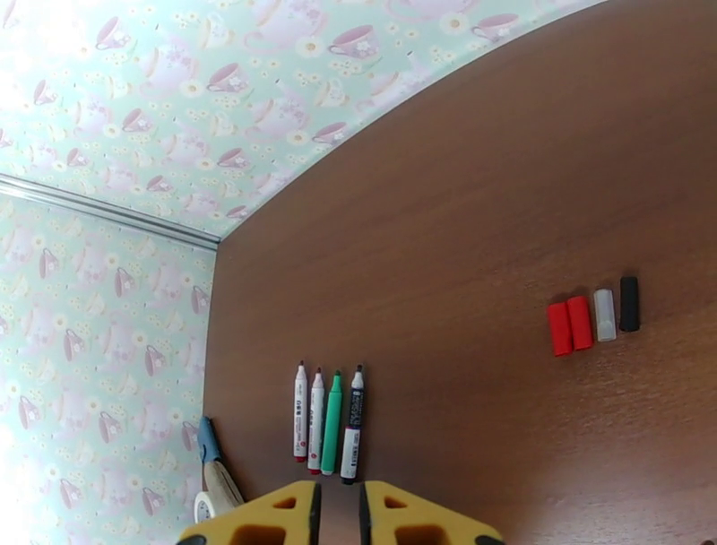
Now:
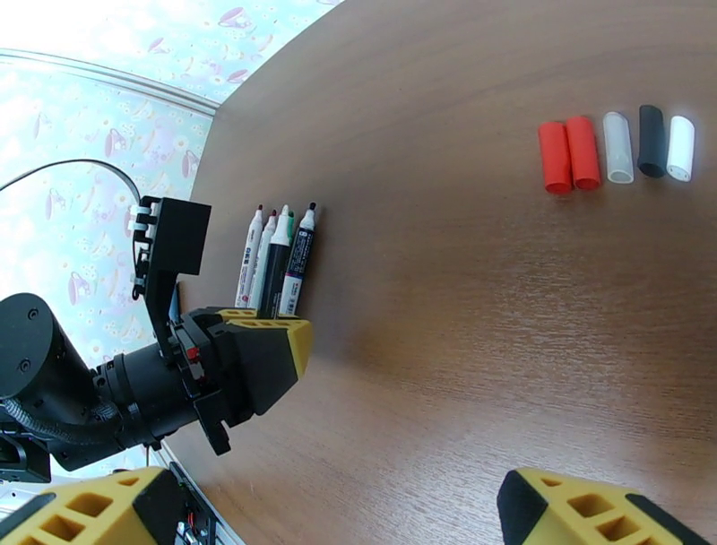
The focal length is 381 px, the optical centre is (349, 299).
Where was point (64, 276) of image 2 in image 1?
[94, 415]
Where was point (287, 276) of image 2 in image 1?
[347, 429]
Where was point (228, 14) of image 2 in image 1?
[226, 155]
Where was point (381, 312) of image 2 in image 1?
[437, 452]
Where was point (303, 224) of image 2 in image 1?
[354, 385]
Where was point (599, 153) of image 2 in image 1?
[591, 319]
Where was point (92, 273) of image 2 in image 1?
[122, 412]
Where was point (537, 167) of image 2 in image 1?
[546, 335]
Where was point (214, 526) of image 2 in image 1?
out of view
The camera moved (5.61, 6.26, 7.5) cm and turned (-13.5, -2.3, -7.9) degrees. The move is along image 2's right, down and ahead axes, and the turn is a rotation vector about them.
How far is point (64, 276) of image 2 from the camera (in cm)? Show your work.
In image 1: (94, 415)
Lens distortion: too large to triangulate
Estimated depth ~ 59.7 cm
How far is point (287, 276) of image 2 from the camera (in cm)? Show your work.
In image 1: (347, 429)
Lens distortion: small
Without the rotation = (347, 429) rotated by (13.5, 2.3, 7.9) degrees = (351, 334)
Parallax in x = 351 - 287 = 64 px
Pixels from centre = 351 - 349 = 2 px
Depth = (focal length * move right - pixels from centre * move ahead) / parallax = (381 * 5.61 - 2 * 7.5) / 64 = (2137.41 - 15) / 64 = 2122.41 / 64 = 33.2 cm
